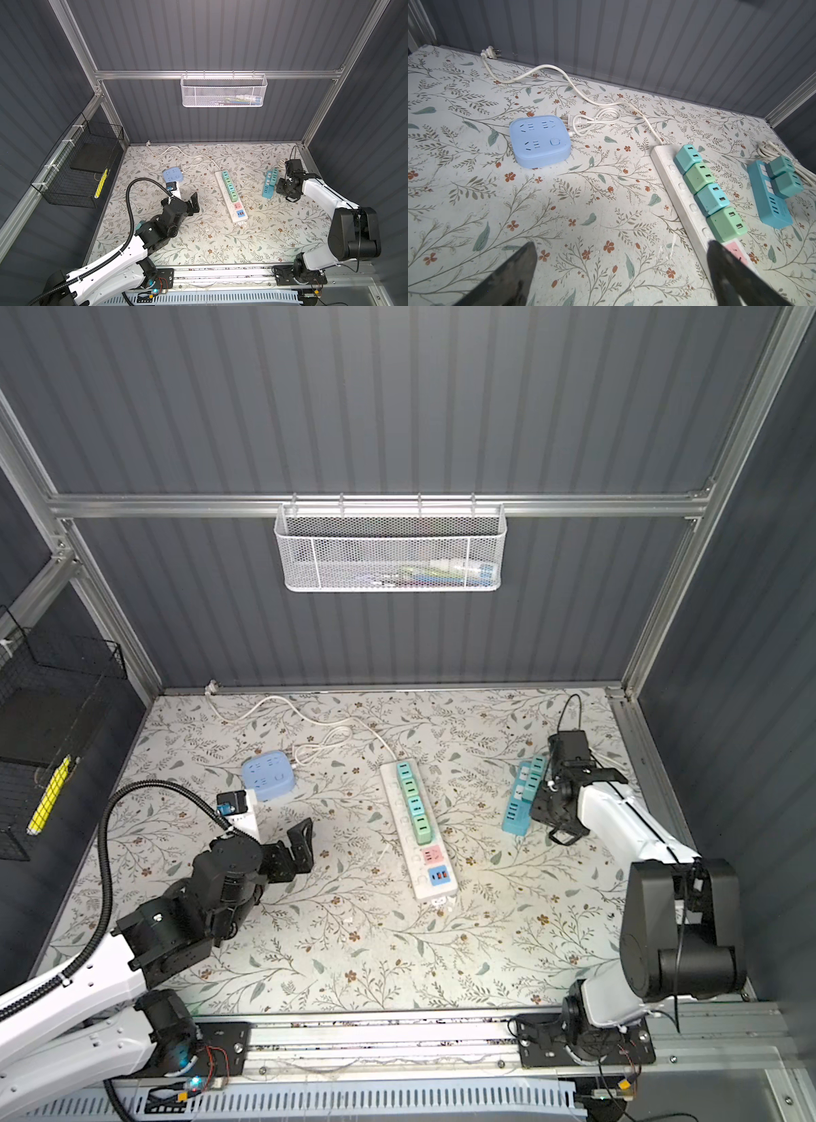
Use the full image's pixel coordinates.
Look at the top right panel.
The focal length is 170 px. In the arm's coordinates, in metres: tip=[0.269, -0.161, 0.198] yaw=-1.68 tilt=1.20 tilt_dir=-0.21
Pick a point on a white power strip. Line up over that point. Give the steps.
White power strip: pixel (672, 175)
Going straight down, the gripper lands at: (583, 289)
Error right in the picture ~ 0.154 m
Error up in the picture ~ 0.176 m
Picture right, in the arm's axes = (cos(yaw), sin(yaw)) = (cos(-1.68), sin(-1.68)) = (-0.109, -0.994)
Picture up, in the arm's axes = (-sin(yaw), cos(yaw)) = (0.994, -0.109)
Move = error right * picture right + error up * picture up = 0.154 * (-0.109, -0.994) + 0.176 * (0.994, -0.109) = (0.158, -0.172) m
New position = tip + move = (0.269, -0.161) + (0.158, -0.172) = (0.427, -0.333) m
Length of the move = sqrt(0.158**2 + (-0.172)**2) = 0.234 m
Lined up already (within 0.02 m)? 0.234 >= 0.02, so no
